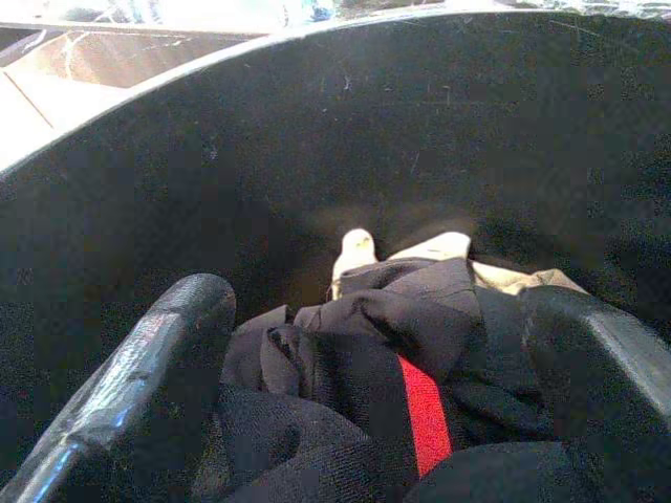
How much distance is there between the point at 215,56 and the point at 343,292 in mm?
135

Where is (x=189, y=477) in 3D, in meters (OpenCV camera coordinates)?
(-0.026, 0.039, 0.072)

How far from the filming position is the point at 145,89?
180 mm

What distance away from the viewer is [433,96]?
0.201 m

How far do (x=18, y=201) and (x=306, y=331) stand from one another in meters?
0.121

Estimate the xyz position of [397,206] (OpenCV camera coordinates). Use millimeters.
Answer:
(34, -25, 253)

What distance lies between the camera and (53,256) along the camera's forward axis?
6.90 inches

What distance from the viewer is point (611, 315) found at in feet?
0.249

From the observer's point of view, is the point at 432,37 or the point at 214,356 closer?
the point at 214,356

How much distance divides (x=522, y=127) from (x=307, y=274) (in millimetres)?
149

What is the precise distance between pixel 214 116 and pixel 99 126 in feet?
0.160

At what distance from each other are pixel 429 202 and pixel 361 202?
0.130 feet

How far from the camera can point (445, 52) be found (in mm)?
186

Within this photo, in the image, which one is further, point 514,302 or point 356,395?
point 514,302

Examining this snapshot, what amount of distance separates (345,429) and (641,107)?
0.155 meters

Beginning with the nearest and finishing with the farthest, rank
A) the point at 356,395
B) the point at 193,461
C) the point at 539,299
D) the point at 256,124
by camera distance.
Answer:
the point at 193,461
the point at 539,299
the point at 356,395
the point at 256,124

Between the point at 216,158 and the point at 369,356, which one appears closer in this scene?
the point at 369,356

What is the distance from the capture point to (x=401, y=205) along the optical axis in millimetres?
252

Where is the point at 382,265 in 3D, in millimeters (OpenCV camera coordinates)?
(25, 9, 250)

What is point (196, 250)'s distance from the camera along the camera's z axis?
0.745 ft

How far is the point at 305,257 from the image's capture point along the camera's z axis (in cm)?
26.9

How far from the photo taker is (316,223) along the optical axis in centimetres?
26.0

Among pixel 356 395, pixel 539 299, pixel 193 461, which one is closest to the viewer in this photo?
pixel 193 461
